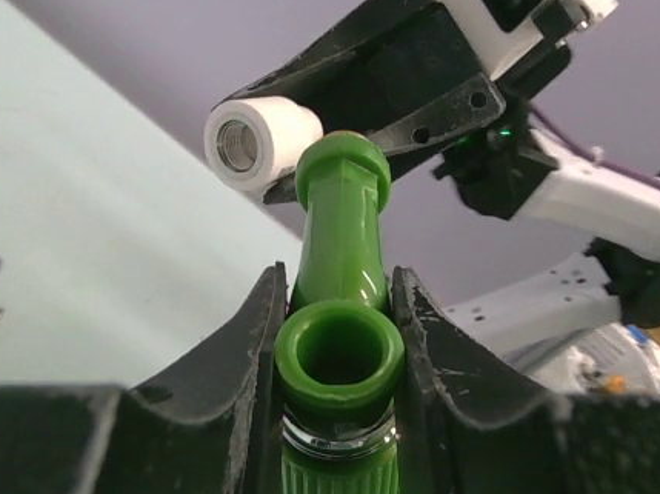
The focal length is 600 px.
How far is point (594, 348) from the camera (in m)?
1.193
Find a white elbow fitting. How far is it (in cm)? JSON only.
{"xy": [256, 137], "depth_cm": 24.5}
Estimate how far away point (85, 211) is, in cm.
65.5
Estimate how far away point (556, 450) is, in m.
0.042
